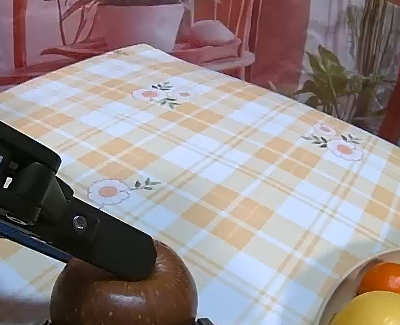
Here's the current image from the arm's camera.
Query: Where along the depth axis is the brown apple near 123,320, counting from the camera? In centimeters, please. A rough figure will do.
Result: 11 cm
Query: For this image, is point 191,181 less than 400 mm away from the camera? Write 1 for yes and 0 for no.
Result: 1
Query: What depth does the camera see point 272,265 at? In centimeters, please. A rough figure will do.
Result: 23 cm
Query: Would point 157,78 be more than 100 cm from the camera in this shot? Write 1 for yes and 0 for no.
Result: 0
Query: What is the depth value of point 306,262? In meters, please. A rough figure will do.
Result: 0.24 m
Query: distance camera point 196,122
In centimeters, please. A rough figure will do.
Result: 38 cm
